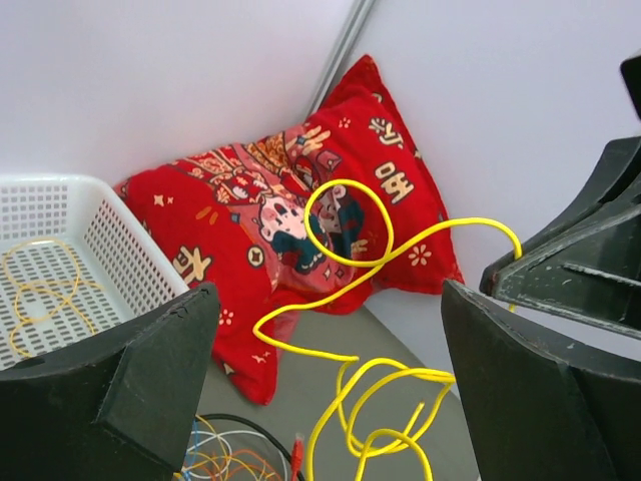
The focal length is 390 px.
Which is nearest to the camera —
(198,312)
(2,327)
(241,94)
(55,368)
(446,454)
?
(55,368)

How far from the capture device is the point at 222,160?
0.721 meters

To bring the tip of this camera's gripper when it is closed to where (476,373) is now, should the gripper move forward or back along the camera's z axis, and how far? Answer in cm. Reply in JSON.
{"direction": "back", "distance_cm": 3.7}

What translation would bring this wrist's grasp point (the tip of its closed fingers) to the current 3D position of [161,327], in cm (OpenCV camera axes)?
(-4.3, 0.3, -5.0)

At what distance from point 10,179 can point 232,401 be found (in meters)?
0.429

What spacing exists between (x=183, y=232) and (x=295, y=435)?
34.2cm

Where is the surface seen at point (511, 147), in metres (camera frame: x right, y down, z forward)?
(0.332, -0.167, 0.694)

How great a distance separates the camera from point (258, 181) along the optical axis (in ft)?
2.305

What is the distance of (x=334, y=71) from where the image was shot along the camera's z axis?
0.860 m

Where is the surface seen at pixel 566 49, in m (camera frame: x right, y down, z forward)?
(0.389, -0.309, 0.625)

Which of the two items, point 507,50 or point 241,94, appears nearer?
point 507,50

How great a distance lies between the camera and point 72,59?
1.676 ft

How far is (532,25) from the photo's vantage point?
64.7cm

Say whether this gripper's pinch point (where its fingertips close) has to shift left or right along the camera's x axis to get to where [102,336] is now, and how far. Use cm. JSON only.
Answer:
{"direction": "left", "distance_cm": 5.5}

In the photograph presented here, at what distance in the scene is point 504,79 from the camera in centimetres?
68.3

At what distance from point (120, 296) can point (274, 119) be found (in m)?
0.489

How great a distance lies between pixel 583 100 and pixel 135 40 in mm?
691

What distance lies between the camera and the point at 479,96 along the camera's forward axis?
0.712m

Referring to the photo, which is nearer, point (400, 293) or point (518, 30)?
point (518, 30)

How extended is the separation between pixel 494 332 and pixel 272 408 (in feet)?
1.710

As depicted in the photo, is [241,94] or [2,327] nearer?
[2,327]

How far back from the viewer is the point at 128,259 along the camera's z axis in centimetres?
56.6

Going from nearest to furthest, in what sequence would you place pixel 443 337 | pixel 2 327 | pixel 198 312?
pixel 198 312 < pixel 2 327 < pixel 443 337

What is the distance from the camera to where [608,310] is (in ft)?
0.607

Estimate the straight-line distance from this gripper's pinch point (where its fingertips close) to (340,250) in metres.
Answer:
0.626

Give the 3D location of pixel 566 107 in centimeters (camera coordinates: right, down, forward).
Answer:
(39.6, -21.9, 63.6)

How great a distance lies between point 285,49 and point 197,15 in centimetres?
20.1
